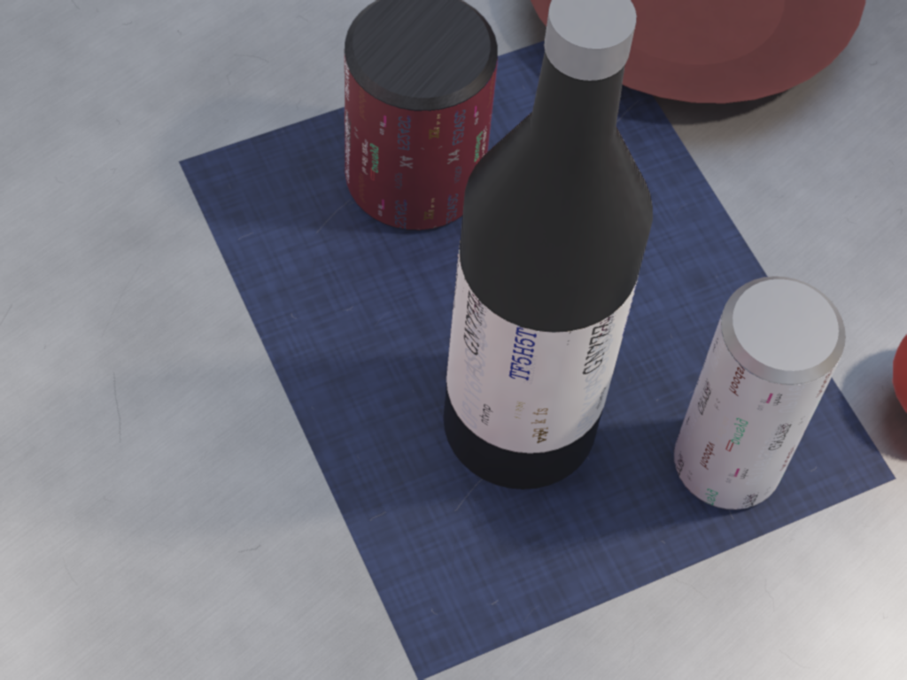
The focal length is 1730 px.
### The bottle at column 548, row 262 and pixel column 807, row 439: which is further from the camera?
pixel column 807, row 439

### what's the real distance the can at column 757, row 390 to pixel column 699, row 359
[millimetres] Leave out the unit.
145

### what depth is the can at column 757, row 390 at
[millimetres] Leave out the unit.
730

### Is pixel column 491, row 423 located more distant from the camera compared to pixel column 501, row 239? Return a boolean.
true

